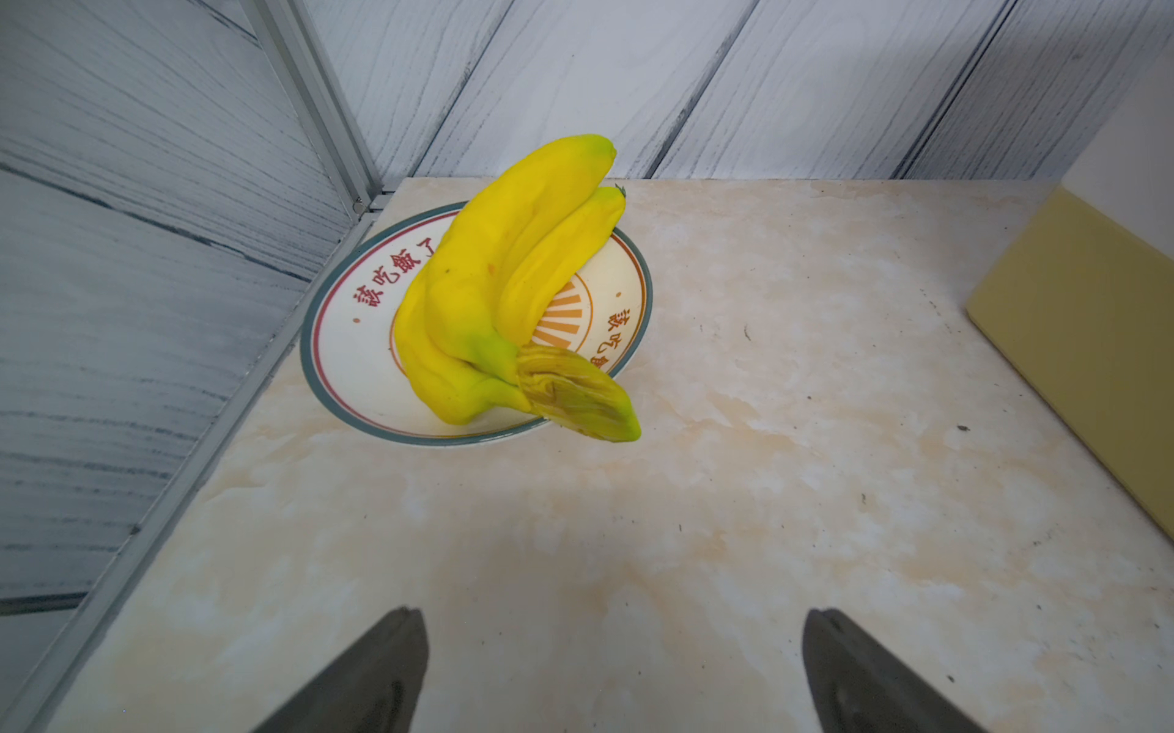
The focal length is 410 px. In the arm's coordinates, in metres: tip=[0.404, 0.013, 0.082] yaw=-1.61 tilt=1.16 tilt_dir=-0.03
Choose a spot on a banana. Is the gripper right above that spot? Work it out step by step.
Banana: pixel (572, 242)
Where the gripper would land: (604, 671)
Offset right in the picture ≈ -0.018 m
Offset up in the picture ≈ 0.195 m
Picture right, in the arm's axes = (cos(yaw), sin(yaw)) = (cos(-1.61), sin(-1.61)) = (-0.039, -0.999)
Picture up, in the arm's axes = (-sin(yaw), cos(yaw)) = (0.999, -0.039)
Move = offset right × picture right + offset up × picture up = -0.018 × (-0.039, -0.999) + 0.195 × (0.999, -0.039) = (0.196, 0.010) m
Target = tip + move = (0.404, 0.013) + (0.196, 0.010) = (0.600, 0.023) m
Length of the move = √(0.196² + 0.010²) = 0.196 m
Lined up (within 0.02 m)? 0.196 ≥ 0.02, so no
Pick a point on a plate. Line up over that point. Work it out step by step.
Plate: pixel (593, 322)
Where the gripper would land: (604, 671)
Offset right in the picture ≈ -0.005 m
Offset up in the picture ≈ 0.164 m
Picture right, in the arm's axes = (cos(yaw), sin(yaw)) = (cos(-1.61), sin(-1.61)) = (-0.039, -0.999)
Picture up, in the arm's axes = (-sin(yaw), cos(yaw)) = (0.999, -0.039)
Move = offset right × picture right + offset up × picture up = -0.005 × (-0.039, -0.999) + 0.164 × (0.999, -0.039) = (0.164, -0.001) m
Target = tip + move = (0.404, 0.013) + (0.164, -0.001) = (0.568, 0.012) m
Length of the move = √(0.164² + (-0.001)²) = 0.164 m
Lined up to begin with (within 0.02 m)? 0.164 ≥ 0.02, so no
